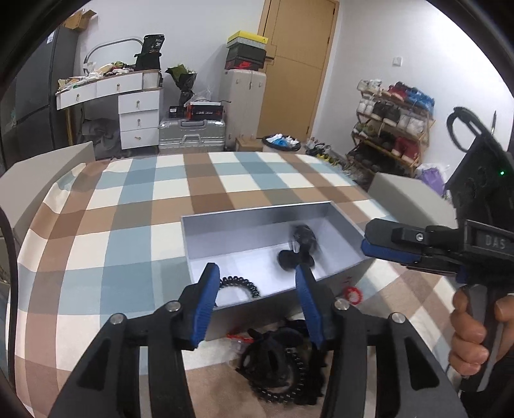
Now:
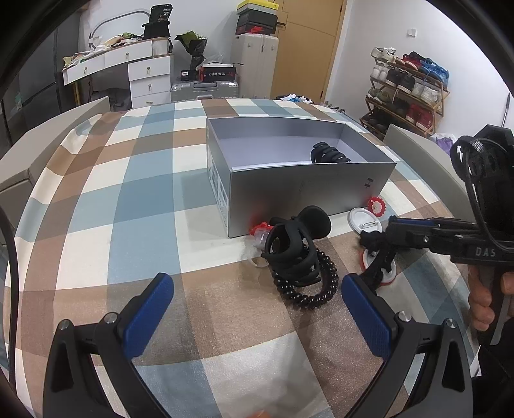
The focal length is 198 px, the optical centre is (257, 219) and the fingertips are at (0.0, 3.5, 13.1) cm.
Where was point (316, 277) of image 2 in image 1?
[286, 381]
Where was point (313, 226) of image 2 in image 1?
[286, 344]
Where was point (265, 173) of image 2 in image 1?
[241, 306]
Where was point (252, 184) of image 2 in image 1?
[229, 311]
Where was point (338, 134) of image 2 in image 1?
[323, 212]
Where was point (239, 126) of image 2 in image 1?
[212, 220]
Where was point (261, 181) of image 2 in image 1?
[237, 309]
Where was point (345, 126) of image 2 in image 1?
[330, 204]
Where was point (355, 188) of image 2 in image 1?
[334, 286]
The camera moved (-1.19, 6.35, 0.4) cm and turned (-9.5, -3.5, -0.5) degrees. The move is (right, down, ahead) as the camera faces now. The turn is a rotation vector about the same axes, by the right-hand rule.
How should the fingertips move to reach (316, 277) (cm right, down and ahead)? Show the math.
In image 1: (286, 381)
Lens distortion: too large to triangulate
Depth ≈ 12.2 cm
Right of the camera ≈ 3.9 cm
Down from the camera ≈ 3.8 cm
From the fingertips = (right, down, depth) − fingertips = (3.9, 3.8, 12.2) − (0.0, 3.5, 13.1) = (3.9, 0.3, -0.9) cm
Would the fingertips close on that exact spot? maybe
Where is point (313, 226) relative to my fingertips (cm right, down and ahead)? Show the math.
In image 1: (286, 344)
Lens distortion: too large to triangulate
Depth ≈ 13.9 cm
Right of the camera = (x − centre x) × depth / focal length = (313 − 257) × 13.9 / 198 = 3.9 cm
Down from the camera = (y − centre y) × depth / focal length = (226 − 219) × 13.9 / 198 = 0.5 cm
From the fingertips = (right, down, depth) − fingertips = (3.9, 0.5, 13.9) − (0.0, 3.5, 13.1) = (3.9, -3.0, 0.8) cm
Would the fingertips close on that exact spot? no
